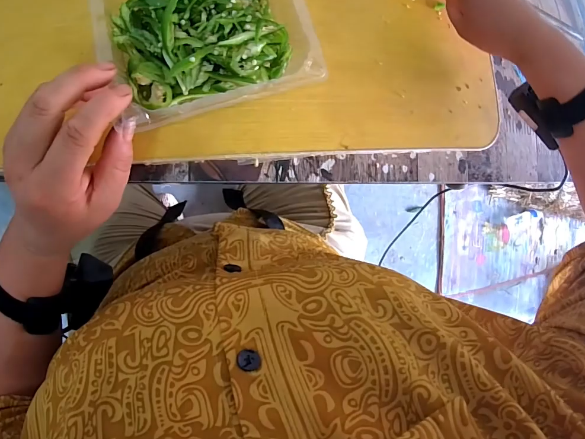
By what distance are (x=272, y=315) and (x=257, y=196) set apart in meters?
0.34

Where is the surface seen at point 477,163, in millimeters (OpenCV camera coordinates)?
(184, -51, 325)

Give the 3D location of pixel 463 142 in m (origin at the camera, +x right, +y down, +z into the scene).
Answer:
(0.158, -0.068, 0.304)

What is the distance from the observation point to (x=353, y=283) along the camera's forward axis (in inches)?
8.35

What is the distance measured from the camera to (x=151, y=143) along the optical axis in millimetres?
228

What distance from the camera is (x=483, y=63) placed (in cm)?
30.9

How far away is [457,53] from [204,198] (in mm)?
786

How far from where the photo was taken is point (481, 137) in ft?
1.03

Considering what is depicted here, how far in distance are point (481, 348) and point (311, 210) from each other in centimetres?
34.9

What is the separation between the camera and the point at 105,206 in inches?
7.76

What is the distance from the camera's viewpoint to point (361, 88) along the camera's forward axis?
27.0 centimetres

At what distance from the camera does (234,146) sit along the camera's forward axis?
244 mm

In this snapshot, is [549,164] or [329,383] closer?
[329,383]

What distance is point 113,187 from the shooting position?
0.20 meters

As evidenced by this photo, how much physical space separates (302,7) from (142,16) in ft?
0.35

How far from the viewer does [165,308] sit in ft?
0.65

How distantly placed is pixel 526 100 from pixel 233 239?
0.961 feet

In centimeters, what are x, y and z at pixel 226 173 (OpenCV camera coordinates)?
(-4.7, -3.3, 25.7)

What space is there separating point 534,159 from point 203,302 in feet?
1.26

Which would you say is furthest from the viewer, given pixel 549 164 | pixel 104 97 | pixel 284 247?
pixel 549 164

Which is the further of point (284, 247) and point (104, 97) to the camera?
point (284, 247)

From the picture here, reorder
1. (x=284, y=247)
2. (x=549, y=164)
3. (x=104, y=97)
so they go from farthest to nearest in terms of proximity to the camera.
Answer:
(x=549, y=164), (x=284, y=247), (x=104, y=97)
